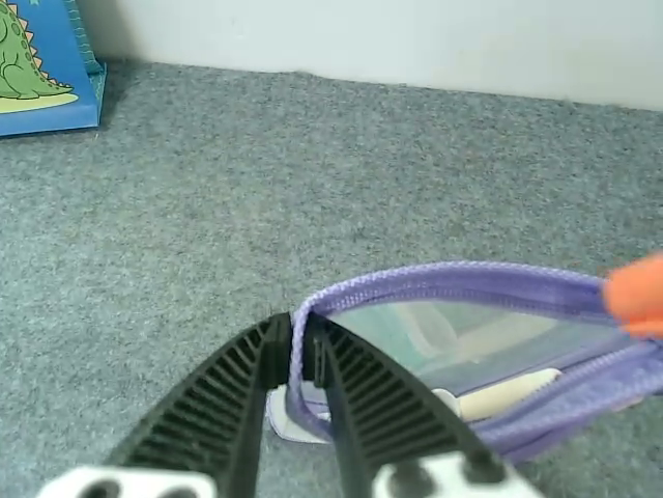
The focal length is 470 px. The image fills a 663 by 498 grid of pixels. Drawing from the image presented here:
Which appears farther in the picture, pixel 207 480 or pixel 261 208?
pixel 261 208

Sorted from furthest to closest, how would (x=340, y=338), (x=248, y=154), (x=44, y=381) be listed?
(x=248, y=154), (x=44, y=381), (x=340, y=338)

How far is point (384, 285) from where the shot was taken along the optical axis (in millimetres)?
143

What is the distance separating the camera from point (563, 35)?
454 mm

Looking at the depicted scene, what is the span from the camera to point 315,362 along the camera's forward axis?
0.12m

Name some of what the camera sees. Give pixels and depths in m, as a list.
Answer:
- blue dinosaur-print box (41, 62): 0.432 m

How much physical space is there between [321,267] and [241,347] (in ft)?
0.83

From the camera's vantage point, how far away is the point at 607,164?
44.0cm

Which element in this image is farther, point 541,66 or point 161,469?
point 541,66

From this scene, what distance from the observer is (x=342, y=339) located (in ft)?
0.40

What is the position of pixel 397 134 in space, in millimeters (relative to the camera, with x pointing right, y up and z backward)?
(71, 105, -447)

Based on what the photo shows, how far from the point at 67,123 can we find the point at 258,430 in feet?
1.47

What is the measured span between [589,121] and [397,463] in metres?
0.48

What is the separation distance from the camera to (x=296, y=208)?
400 mm

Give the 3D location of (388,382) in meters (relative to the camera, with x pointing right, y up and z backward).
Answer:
(0.014, -0.030, -0.103)

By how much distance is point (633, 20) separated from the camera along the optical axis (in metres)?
0.43

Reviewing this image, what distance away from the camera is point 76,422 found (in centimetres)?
30.0

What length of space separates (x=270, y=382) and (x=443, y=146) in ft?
1.21
